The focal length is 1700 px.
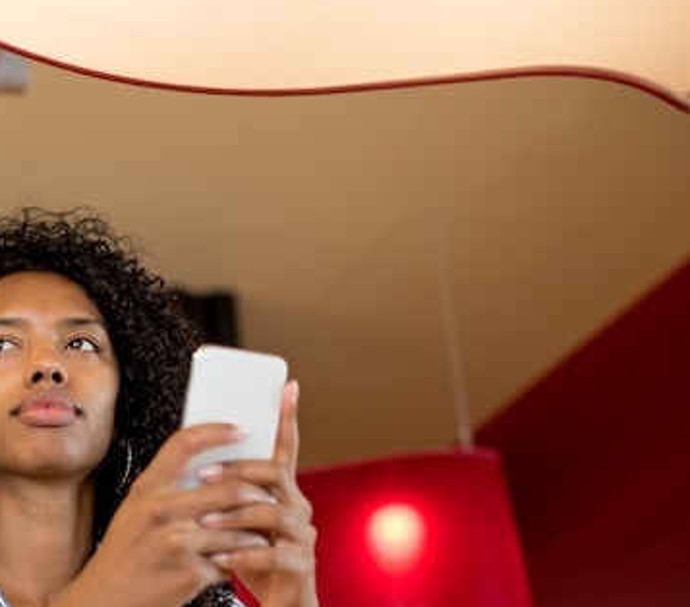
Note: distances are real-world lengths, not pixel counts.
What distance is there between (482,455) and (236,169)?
3.40ft

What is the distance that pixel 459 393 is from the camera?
545 cm

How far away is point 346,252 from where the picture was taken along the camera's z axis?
4.74 metres

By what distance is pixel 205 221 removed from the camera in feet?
14.9

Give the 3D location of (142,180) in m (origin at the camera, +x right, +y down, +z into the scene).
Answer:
(-0.52, -0.31, 4.32)

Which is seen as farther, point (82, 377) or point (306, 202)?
point (306, 202)

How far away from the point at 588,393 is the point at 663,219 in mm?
782

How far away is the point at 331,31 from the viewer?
157cm

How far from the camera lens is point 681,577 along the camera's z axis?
6.08m

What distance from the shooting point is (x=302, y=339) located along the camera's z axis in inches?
205

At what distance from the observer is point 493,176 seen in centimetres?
444

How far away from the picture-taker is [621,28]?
1.62m

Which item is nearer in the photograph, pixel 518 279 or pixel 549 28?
pixel 549 28

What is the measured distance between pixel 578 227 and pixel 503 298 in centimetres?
44

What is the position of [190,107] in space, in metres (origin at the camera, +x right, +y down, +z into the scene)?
(-0.36, -0.46, 4.00)

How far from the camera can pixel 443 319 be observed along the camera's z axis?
17.0 ft

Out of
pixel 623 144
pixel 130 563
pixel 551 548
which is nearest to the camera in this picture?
pixel 130 563

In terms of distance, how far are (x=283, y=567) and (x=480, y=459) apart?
8.35 feet

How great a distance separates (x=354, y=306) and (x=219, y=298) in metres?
0.43

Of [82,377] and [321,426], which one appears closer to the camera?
[82,377]

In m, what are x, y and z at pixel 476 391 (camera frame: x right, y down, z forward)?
(0.44, 0.29, 5.67)

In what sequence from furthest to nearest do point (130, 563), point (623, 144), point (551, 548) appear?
point (551, 548), point (623, 144), point (130, 563)

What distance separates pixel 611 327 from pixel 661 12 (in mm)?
3678
